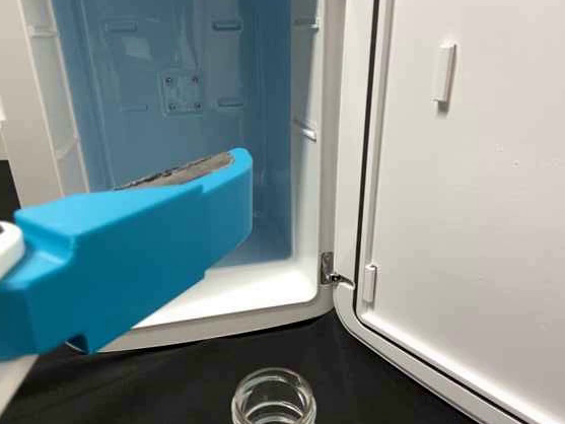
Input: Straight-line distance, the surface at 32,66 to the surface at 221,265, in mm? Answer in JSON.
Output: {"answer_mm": 270}
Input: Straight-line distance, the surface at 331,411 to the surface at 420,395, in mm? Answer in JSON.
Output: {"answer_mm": 74}
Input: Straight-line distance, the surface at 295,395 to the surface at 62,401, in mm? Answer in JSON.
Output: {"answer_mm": 251}
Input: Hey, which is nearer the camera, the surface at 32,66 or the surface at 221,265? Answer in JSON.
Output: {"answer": "surface at 32,66"}
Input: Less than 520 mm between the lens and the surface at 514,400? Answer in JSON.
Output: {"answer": true}
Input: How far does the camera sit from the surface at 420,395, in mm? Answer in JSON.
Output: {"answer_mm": 357}
